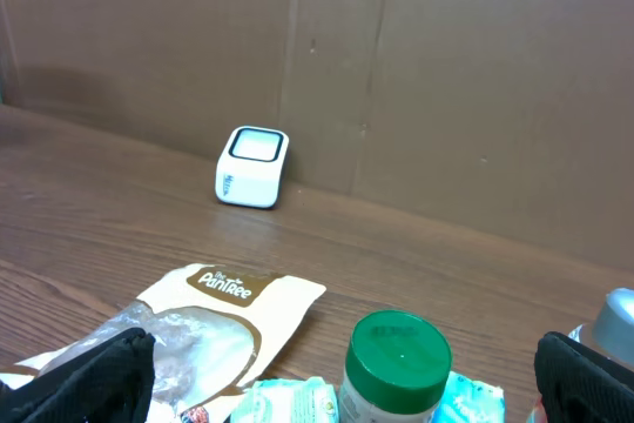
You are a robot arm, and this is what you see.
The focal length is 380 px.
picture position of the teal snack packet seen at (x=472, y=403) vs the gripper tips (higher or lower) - lower
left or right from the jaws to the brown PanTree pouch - left
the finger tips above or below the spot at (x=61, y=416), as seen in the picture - above
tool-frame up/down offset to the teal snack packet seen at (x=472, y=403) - down 6.8 inches
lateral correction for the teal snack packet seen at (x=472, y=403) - right
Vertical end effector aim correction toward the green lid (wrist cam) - down
